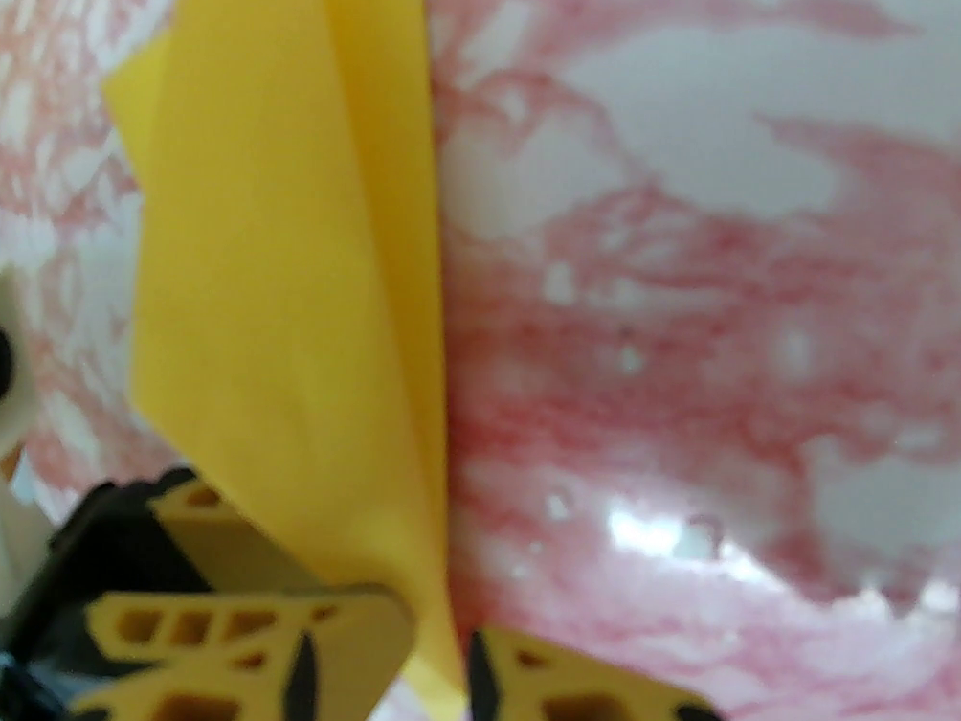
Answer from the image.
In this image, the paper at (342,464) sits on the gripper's left.
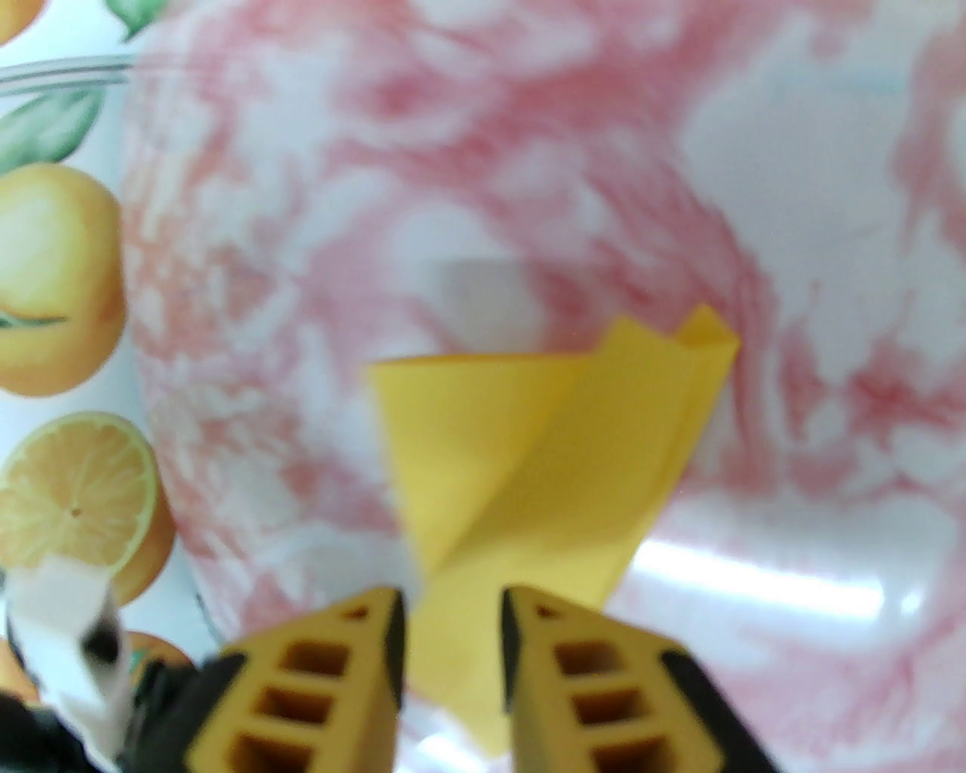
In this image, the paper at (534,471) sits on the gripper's right.
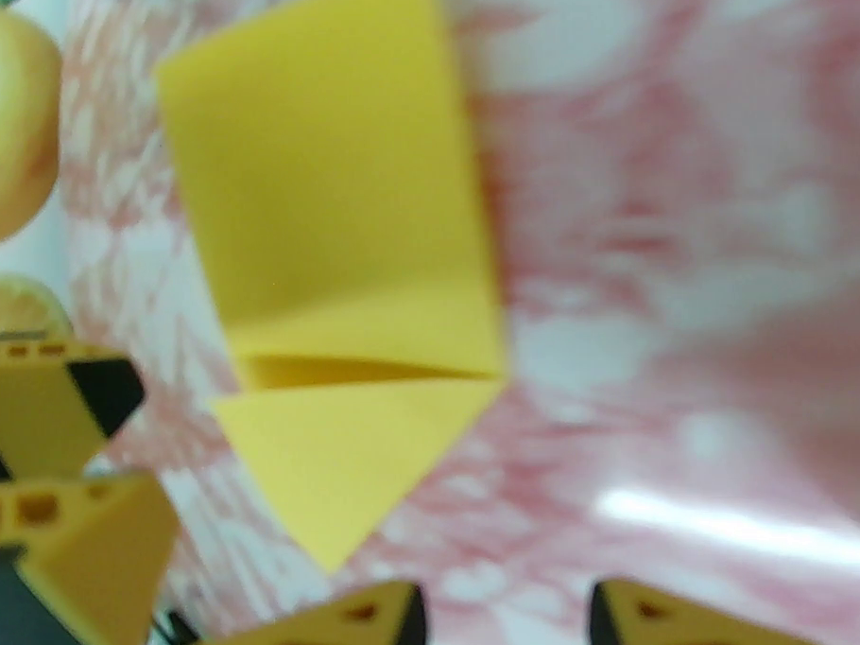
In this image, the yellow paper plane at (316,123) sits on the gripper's left.
